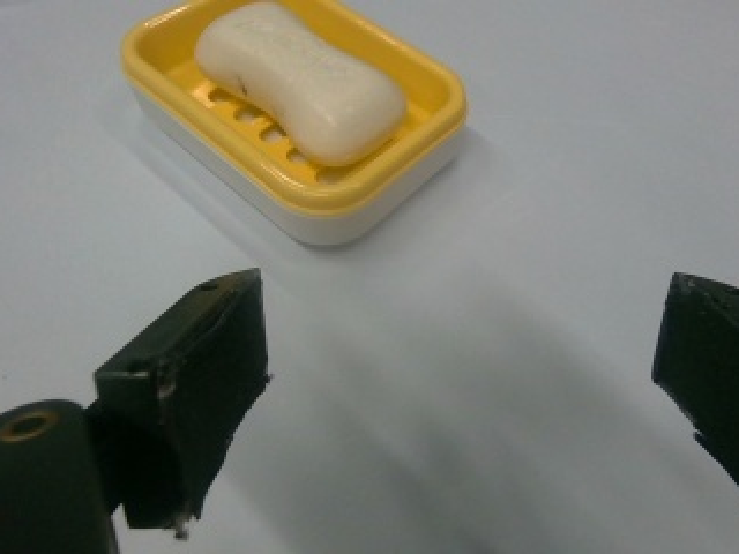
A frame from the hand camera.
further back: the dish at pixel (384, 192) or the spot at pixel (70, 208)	spot at pixel (70, 208)
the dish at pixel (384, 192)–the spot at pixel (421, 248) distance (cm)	3.3
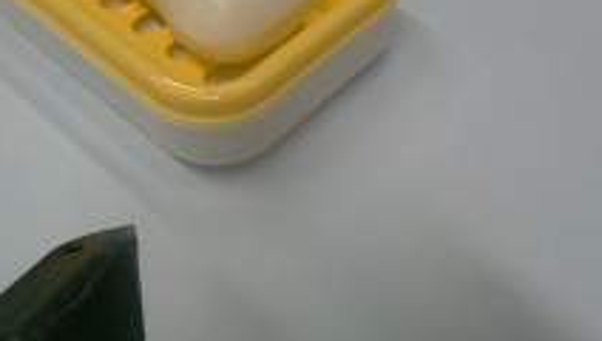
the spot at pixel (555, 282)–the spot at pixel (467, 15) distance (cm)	11.2
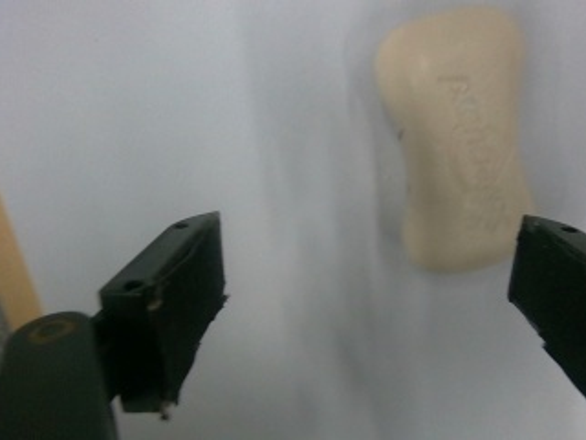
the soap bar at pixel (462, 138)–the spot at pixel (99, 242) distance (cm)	14.7
